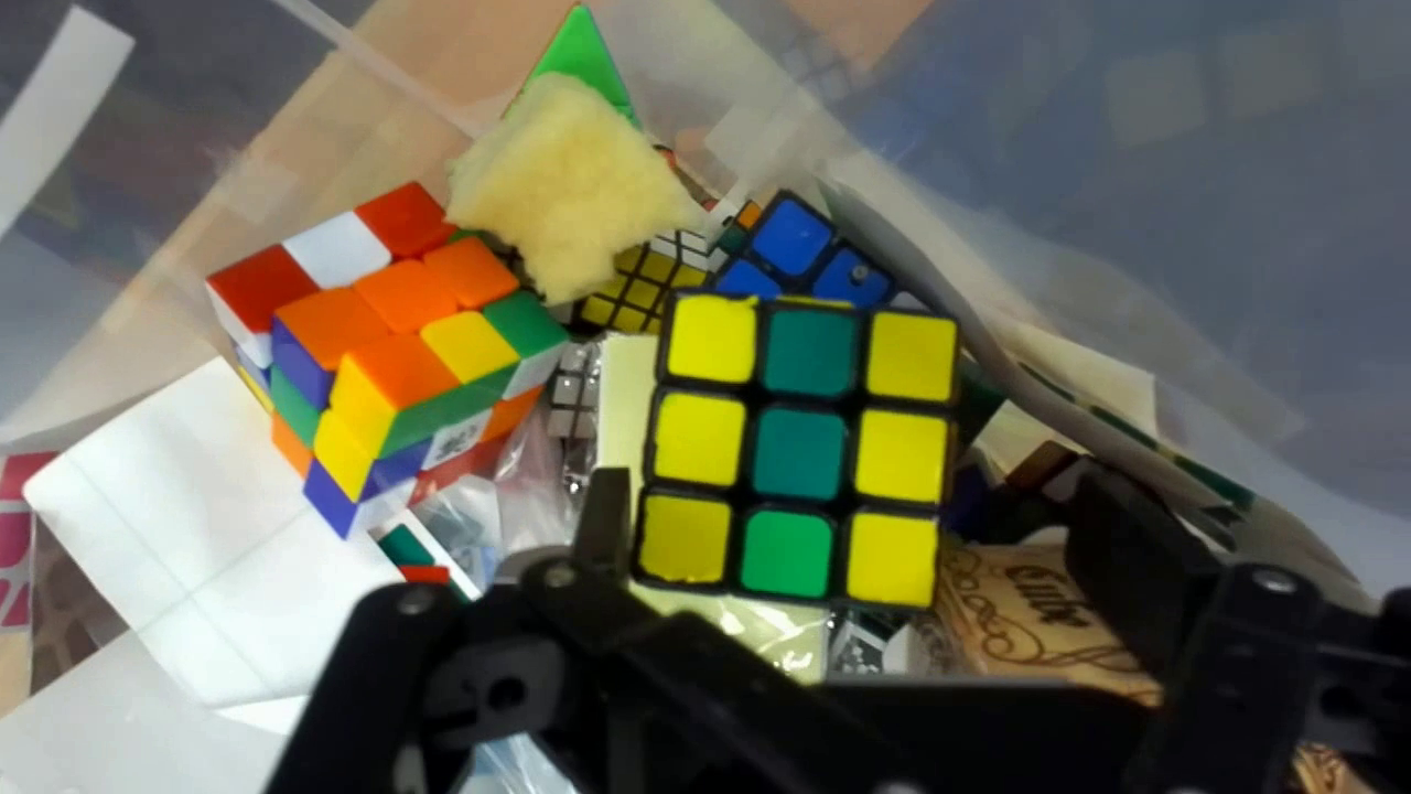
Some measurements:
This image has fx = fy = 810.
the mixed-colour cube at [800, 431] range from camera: 14.4 cm
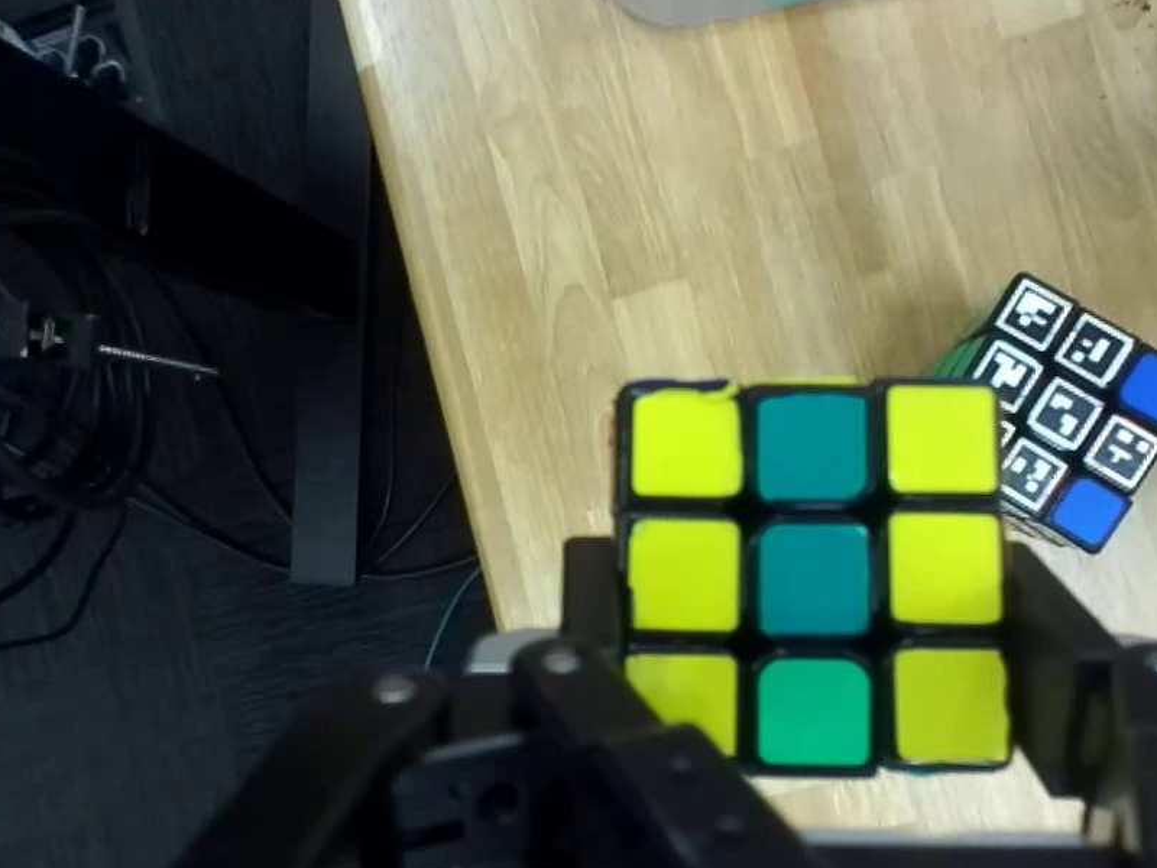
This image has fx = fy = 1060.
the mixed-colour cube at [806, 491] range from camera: 15.4 cm
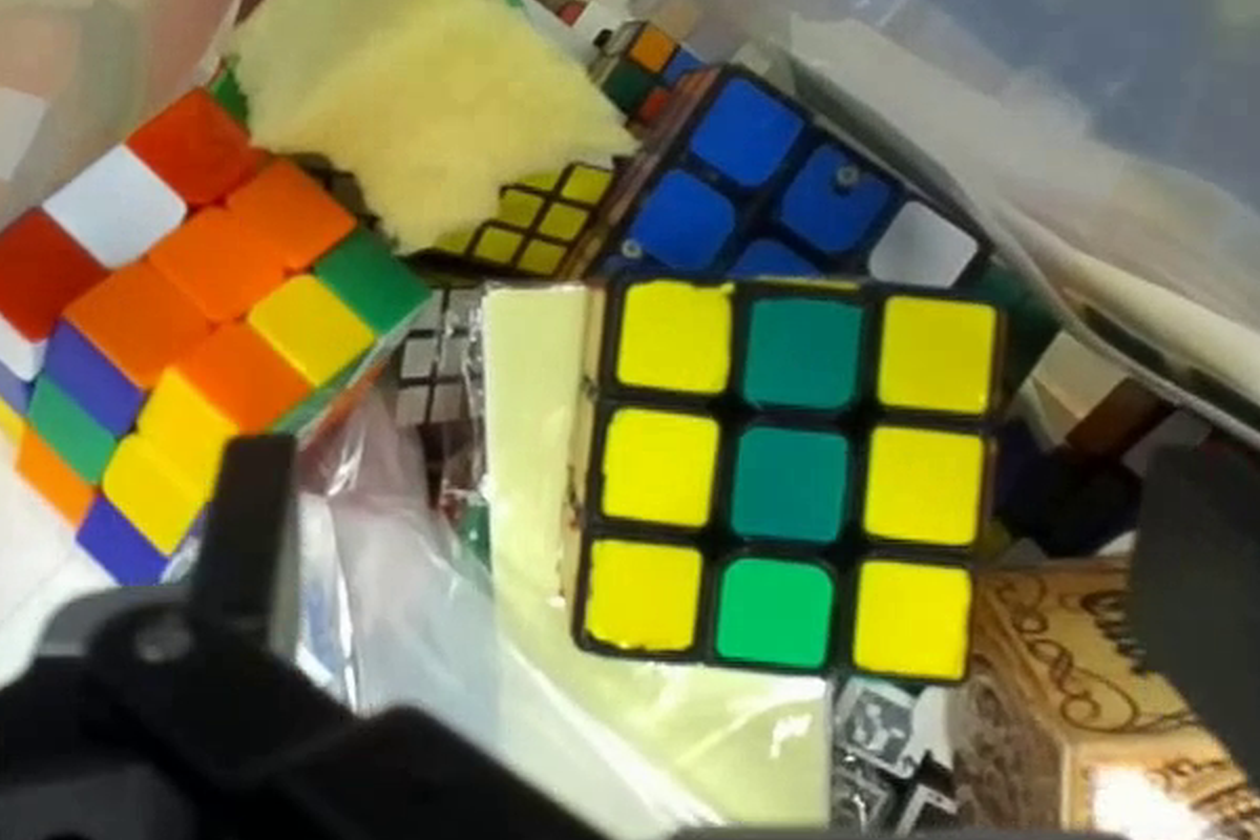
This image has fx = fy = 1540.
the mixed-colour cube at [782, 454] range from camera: 21.6 cm
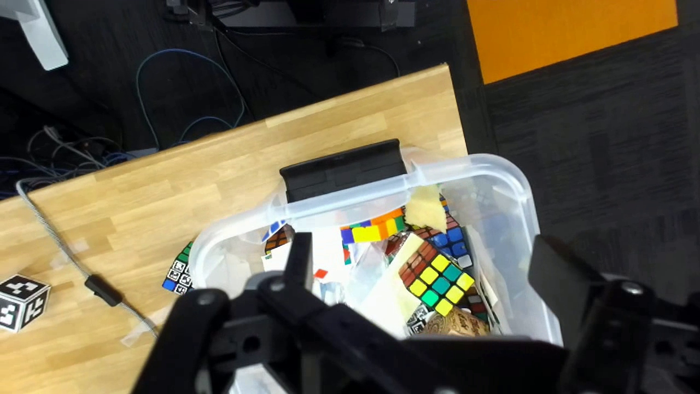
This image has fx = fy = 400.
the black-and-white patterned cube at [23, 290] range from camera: 60.1 cm
